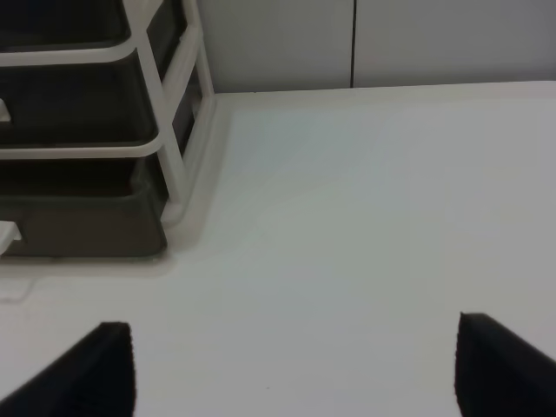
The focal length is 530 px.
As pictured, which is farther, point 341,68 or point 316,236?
point 341,68

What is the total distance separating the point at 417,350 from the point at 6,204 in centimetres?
35.7

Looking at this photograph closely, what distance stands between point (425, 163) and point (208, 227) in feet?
0.780

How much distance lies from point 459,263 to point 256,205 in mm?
199

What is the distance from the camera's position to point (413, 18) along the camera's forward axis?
626 millimetres

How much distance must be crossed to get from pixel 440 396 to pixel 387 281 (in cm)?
10.6

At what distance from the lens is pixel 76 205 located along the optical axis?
44.4 centimetres

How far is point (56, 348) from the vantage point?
1.412ft

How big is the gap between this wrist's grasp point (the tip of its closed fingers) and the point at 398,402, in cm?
29.8

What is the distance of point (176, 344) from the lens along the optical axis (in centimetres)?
42.7

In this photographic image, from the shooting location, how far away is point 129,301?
1.508 feet

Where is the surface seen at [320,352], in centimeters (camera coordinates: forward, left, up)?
(41.5, -3.1, -11.2)

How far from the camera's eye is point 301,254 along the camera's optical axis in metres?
0.485

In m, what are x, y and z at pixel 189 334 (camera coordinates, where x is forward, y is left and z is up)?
(0.433, 0.073, -0.102)

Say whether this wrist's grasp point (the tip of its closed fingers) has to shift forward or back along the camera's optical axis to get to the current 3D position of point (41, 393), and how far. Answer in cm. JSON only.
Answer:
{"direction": "back", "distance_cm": 3.4}

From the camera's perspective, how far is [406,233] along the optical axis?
49.5cm

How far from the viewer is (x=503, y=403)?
0.098 metres

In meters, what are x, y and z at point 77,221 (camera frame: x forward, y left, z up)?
(0.457, 0.173, -0.010)

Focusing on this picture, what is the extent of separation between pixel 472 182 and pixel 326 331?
229 mm

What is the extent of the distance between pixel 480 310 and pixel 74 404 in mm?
400

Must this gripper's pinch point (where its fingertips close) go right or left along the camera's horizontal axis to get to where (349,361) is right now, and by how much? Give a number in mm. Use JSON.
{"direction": "right", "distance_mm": 51}

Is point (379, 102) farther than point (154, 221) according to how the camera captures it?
Yes

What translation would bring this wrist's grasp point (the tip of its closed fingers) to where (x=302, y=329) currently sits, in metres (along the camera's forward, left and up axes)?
(0.310, -0.016, -0.068)

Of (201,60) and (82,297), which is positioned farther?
(201,60)

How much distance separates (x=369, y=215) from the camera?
515 millimetres
